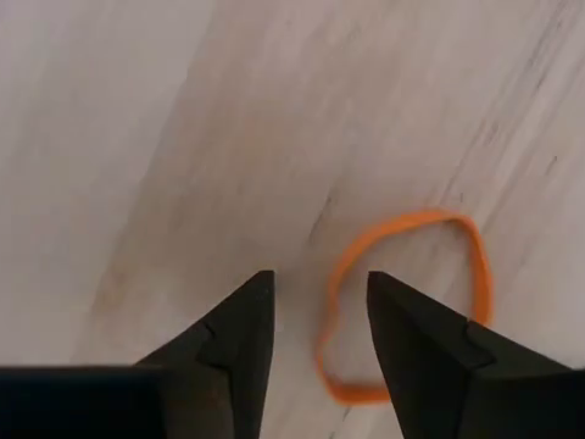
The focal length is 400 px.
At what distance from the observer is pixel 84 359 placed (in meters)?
0.108

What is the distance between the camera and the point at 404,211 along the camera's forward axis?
111 mm

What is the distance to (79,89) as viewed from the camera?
3.77 inches

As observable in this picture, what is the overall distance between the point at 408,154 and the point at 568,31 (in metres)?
0.054

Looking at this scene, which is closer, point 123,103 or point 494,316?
point 123,103

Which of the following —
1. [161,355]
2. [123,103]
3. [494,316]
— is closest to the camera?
[161,355]

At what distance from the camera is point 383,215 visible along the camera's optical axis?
0.110m

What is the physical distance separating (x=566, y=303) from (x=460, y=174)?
0.055m

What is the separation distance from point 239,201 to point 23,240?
0.057 meters

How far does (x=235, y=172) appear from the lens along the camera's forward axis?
4.08 inches

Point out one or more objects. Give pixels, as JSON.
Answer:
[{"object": "orange band", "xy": [482, 279]}]

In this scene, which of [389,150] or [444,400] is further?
[389,150]

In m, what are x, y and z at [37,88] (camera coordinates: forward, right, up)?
(0.095, -0.062, 0.032)

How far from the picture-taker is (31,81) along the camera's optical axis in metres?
0.094

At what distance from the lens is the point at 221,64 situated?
99 millimetres

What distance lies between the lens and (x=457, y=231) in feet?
0.373

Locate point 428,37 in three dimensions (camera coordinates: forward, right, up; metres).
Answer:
(0.103, 0.035, 0.048)

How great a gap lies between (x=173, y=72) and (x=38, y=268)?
2.45 inches
